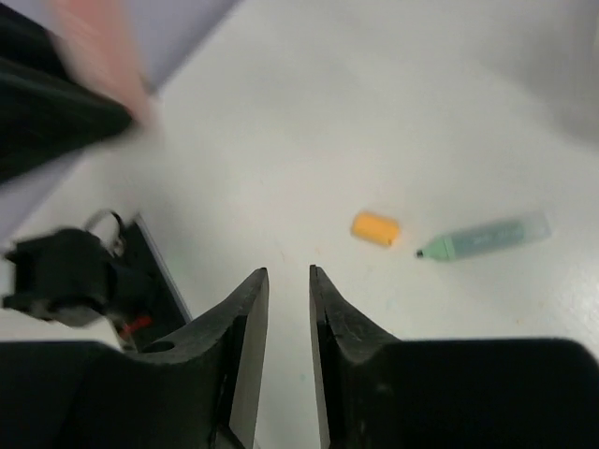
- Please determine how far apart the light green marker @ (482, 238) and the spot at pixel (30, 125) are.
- roughly 30.7 cm
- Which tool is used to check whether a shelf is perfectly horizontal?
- A spirit level
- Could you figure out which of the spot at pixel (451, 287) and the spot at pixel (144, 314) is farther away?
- the spot at pixel (144, 314)
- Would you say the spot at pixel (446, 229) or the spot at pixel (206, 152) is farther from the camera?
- the spot at pixel (206, 152)
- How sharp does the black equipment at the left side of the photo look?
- Blurry and out of focus
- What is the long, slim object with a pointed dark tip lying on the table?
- A green marker or pen
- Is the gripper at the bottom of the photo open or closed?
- The gripper is slightly open, with a gap between its fingers.
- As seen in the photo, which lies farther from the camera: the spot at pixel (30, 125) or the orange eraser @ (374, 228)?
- the orange eraser @ (374, 228)
